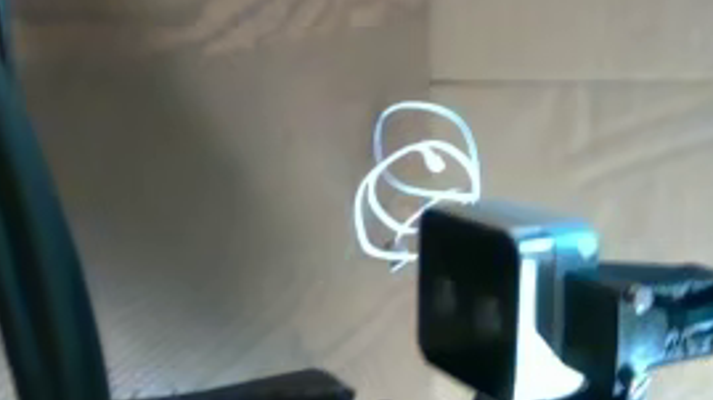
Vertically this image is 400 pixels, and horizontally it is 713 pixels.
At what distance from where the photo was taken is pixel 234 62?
1.460 feet

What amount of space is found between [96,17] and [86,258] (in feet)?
0.305

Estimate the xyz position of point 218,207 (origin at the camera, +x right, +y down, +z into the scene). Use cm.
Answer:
(-7.0, 0.4, 43.2)

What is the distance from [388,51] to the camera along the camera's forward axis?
0.738 m

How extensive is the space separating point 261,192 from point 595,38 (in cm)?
46.9

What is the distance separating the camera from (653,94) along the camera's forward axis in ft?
2.718

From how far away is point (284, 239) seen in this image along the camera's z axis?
52.3 cm

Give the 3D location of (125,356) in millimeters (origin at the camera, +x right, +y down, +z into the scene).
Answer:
(-96, 64, 352)

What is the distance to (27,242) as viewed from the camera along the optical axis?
0.218 ft

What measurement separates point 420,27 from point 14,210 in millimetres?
809

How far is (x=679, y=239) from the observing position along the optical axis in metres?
0.852

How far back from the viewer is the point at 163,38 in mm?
373

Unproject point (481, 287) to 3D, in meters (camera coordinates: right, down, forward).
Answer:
(0.028, 0.020, 0.199)

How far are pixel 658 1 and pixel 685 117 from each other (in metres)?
0.111

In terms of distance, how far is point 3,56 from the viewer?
270 mm

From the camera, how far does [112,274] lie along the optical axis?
1.119ft

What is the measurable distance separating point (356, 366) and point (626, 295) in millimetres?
503

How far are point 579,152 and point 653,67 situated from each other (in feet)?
0.343
